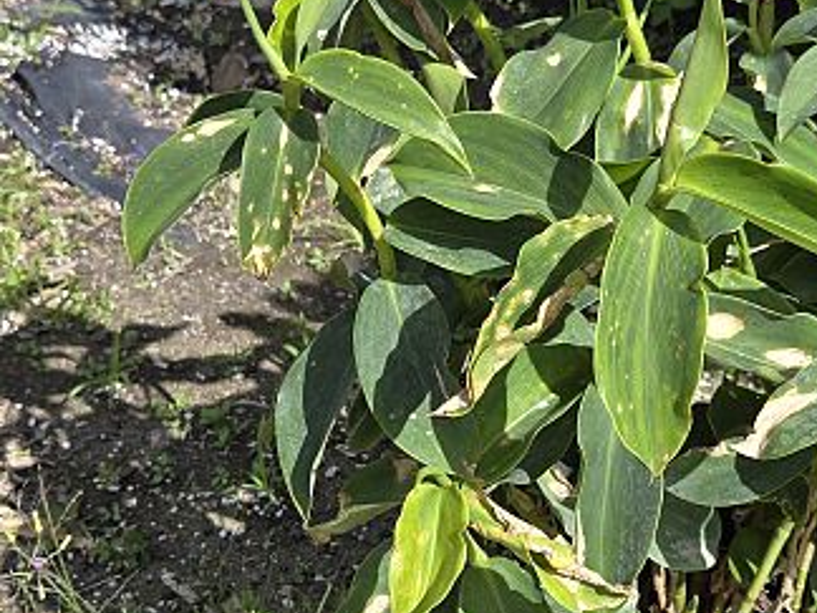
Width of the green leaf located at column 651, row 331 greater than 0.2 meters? no
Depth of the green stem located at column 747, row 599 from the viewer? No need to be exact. 2.2 meters
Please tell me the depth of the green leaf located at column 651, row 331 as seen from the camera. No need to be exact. 1.8 meters
